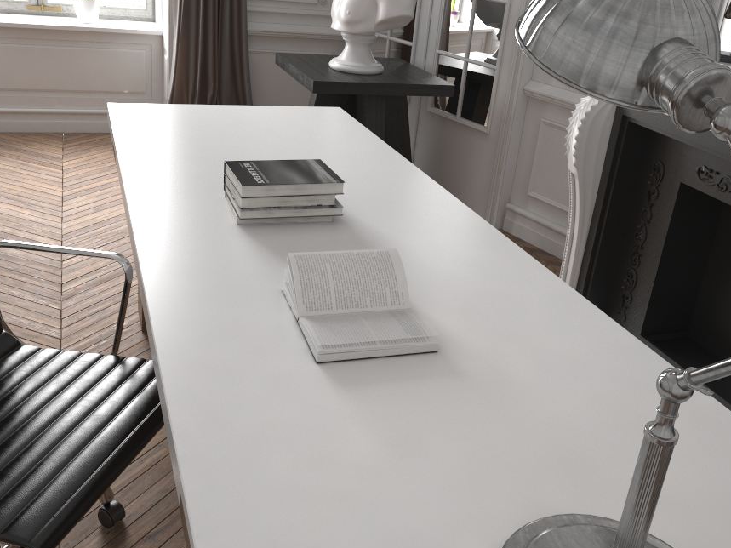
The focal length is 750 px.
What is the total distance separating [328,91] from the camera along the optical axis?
11.7 feet

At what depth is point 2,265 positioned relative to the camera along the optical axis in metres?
3.14

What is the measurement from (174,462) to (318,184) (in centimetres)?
91

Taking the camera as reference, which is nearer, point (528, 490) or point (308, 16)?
point (528, 490)

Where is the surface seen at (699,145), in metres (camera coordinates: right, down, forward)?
(1.14, -0.44, 2.51)

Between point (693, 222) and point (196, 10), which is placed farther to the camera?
point (196, 10)

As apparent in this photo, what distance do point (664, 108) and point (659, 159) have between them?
7.62ft

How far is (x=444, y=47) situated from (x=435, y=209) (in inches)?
94.0

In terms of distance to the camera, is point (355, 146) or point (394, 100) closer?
point (355, 146)

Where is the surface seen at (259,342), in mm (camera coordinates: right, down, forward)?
(-184, 119, 1333)

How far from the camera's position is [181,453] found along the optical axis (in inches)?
41.4

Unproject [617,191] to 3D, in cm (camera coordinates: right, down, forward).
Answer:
(101, -33, 296)

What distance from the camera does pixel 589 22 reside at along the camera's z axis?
72 centimetres

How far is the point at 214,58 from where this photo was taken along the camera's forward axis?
14.9ft

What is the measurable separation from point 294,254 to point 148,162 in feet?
3.02

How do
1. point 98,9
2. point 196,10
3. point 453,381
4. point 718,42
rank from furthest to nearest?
point 98,9
point 196,10
point 453,381
point 718,42

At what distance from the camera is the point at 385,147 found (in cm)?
257

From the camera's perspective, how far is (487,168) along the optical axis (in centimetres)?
405

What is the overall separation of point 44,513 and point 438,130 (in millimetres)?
3468

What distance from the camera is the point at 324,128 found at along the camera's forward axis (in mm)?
2733

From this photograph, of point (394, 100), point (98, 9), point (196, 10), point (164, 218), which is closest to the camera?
point (164, 218)

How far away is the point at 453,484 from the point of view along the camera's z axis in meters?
1.04

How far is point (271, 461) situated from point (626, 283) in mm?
2373
